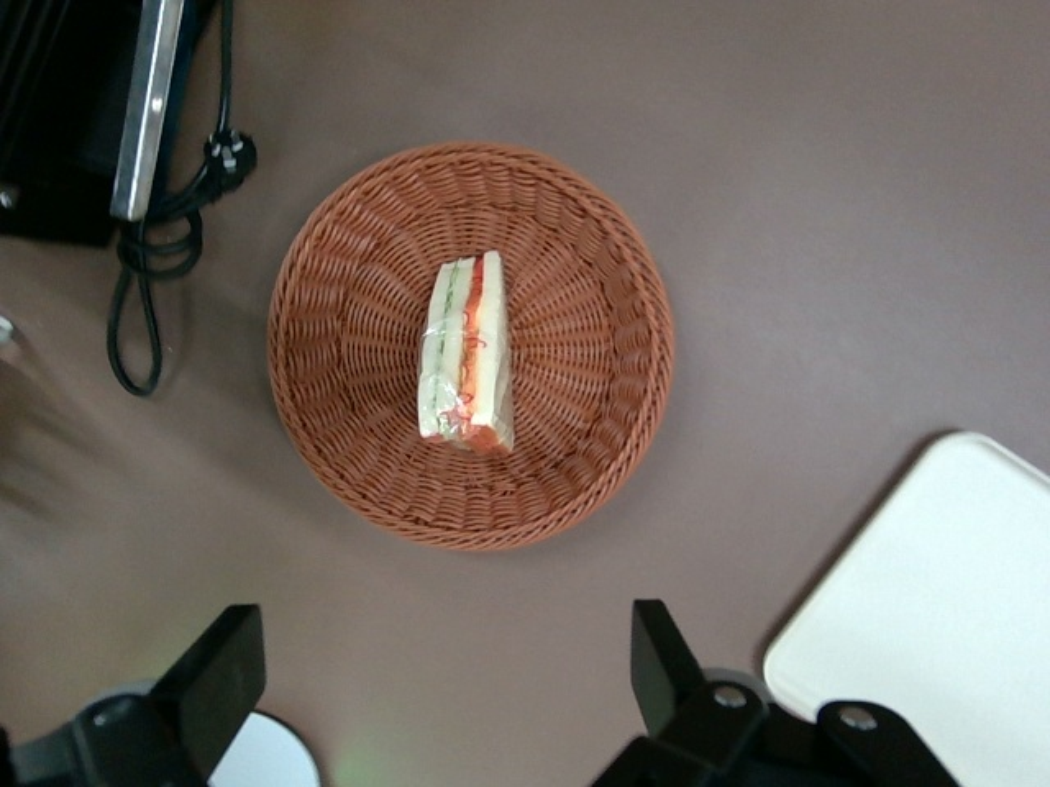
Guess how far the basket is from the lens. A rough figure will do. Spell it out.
Forty-eight centimetres
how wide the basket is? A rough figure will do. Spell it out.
Twenty-nine centimetres
